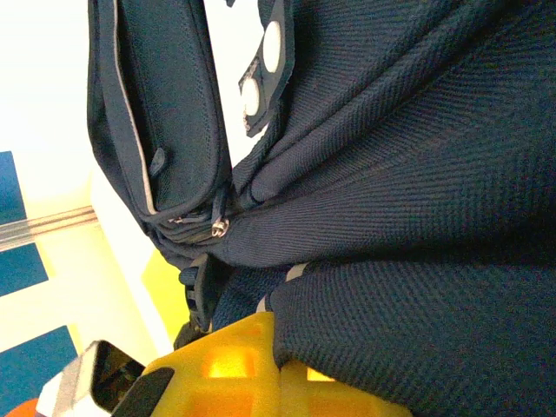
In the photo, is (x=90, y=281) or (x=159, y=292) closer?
(x=159, y=292)

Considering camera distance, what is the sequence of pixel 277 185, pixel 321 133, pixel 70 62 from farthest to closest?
pixel 70 62 > pixel 277 185 > pixel 321 133

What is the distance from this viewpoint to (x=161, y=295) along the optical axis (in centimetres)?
57.6

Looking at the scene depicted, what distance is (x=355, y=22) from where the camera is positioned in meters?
0.09

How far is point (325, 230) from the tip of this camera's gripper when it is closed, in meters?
0.03

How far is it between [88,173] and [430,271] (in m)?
0.80

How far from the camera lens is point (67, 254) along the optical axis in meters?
0.79

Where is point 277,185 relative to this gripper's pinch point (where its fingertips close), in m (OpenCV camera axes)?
(-0.001, -0.043, 0.041)

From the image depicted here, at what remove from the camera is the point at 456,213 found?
0.07 m

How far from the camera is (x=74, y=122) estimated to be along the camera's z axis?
0.59 m

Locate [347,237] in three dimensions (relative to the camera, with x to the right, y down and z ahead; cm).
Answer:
(2.0, 0.8, 9.6)

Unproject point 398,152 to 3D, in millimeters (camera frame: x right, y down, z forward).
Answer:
(32, -15, 90)

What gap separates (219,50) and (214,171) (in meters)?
0.06

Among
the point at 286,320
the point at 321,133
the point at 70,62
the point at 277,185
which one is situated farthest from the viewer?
the point at 70,62

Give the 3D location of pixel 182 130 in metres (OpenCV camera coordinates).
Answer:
(-0.057, -0.048, 0.209)

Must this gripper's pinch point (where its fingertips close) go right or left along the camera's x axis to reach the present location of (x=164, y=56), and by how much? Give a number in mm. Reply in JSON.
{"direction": "left", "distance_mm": 70}

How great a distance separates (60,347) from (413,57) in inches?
33.17

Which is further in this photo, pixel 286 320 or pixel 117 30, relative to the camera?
pixel 117 30

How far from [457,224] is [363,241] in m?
0.03

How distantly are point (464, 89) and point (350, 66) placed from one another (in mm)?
31

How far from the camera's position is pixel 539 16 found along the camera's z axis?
2.67 inches

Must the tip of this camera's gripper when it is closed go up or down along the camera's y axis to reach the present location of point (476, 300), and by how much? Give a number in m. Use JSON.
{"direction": "up", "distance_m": 0.019}

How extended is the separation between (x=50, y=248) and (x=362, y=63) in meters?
0.89

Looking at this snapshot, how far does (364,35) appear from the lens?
0.299 feet

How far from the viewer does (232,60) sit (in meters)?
0.15

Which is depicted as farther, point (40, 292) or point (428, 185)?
point (40, 292)

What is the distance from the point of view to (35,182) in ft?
2.19
